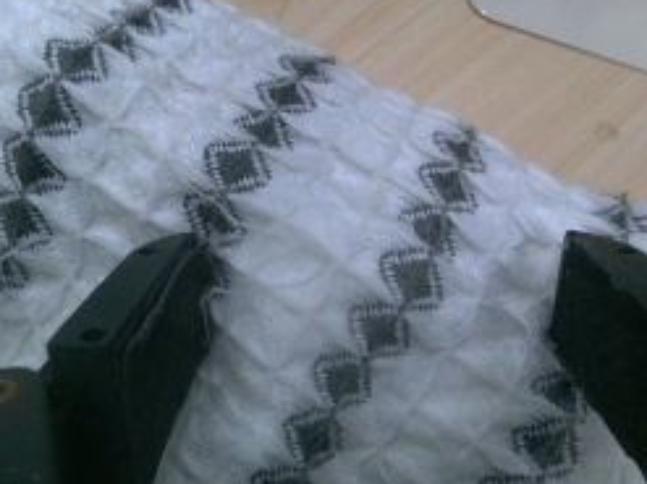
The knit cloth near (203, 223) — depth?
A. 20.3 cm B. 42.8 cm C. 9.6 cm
C.
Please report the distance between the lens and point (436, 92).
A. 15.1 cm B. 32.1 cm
A.
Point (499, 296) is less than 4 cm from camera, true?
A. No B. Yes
A.
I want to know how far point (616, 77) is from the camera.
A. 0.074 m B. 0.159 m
B.
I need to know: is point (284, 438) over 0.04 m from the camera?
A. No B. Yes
B.
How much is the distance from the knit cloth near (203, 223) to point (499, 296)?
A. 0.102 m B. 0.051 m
B.
